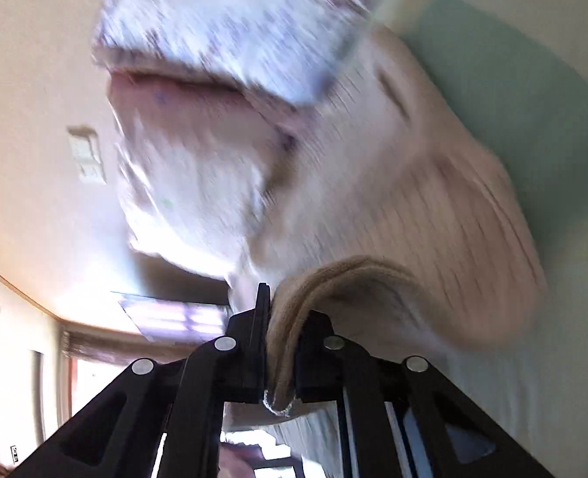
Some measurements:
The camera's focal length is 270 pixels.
how far away is pixel column 456, row 38 from the camera in this shot
Tell me briefly.
Roughly 126 millimeters from the viewpoint.
For pixel column 461, row 49 and pixel column 279, row 92, which is farther from the camera? Answer in a sentence.
Pixel column 279, row 92 is more distant.
Hey, which is nearer the camera, pixel column 335, row 236 or pixel column 141, row 236? Tell me briefly.
Going with pixel column 335, row 236.
Could you estimate how far pixel column 149, row 386 is from the camera? Tell me briefly.
Roughly 59 millimeters.
Give me the depth of pixel column 161, row 38. Answer in a sentence.
That's 230 millimeters.
What's the 3D distance pixel column 335, row 236 to pixel column 456, row 38? Tell me briefly.
Approximately 217 millimeters.
